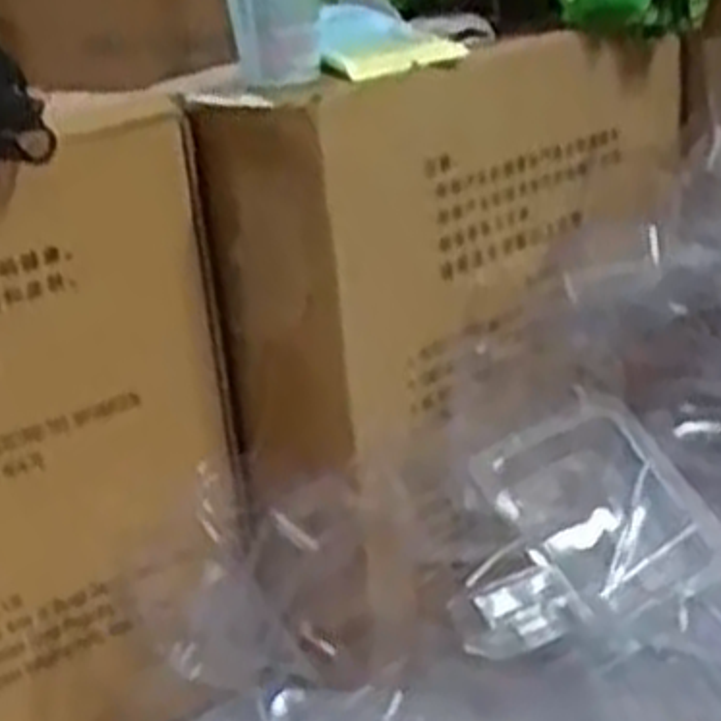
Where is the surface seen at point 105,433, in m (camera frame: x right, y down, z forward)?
(-0.108, 0.031, 0.635)

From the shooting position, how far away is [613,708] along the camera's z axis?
22.92 inches

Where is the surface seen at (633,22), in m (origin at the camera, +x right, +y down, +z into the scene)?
(0.132, -0.164, 0.745)

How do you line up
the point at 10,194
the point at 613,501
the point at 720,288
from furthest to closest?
1. the point at 720,288
2. the point at 613,501
3. the point at 10,194

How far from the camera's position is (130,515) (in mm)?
645

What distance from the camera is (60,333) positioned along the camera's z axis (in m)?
0.615

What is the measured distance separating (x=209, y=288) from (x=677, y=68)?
0.954ft

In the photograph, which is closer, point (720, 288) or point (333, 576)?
point (333, 576)

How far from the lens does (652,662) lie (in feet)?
1.918

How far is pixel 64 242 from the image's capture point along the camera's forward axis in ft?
1.998

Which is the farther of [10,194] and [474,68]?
[474,68]

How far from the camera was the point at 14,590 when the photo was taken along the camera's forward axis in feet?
2.026

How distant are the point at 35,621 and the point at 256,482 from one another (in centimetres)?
11.2

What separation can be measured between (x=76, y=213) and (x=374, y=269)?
130 millimetres

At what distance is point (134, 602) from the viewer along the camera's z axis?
2.163 feet

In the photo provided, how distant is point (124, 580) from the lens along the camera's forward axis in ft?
2.145

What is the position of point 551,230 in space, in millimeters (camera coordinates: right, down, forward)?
(93, -63, 737)

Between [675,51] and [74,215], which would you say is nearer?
[74,215]

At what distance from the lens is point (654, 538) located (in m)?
0.633

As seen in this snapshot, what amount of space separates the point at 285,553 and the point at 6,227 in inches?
6.92

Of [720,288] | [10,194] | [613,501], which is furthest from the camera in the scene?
[720,288]

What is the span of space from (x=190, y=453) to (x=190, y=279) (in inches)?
3.01

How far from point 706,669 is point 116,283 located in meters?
0.286
